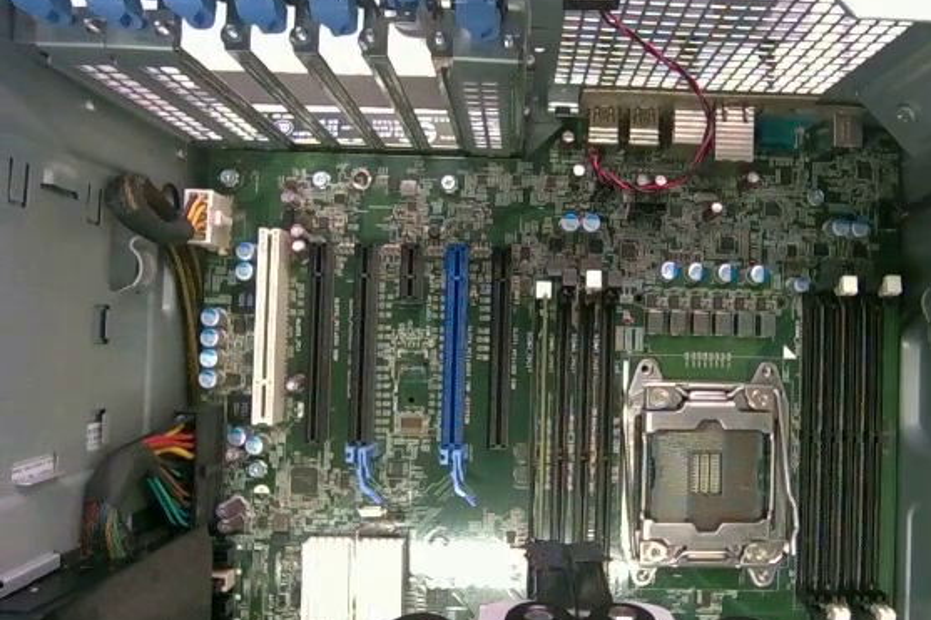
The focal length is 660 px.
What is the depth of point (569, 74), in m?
0.26
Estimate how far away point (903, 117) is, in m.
0.25
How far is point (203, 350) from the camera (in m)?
0.29
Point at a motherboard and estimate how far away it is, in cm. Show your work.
Pixel: (477, 358)
Endpoints: (228, 413), (897, 399)
Size in pixels = sqrt((897 - 228)**2 + (413 - 399)**2) = 669 px
True size ~ 31.0 cm
Depth = focal length * true size / size in pixels = 660 * 31.0 / 669 = 30.6 cm
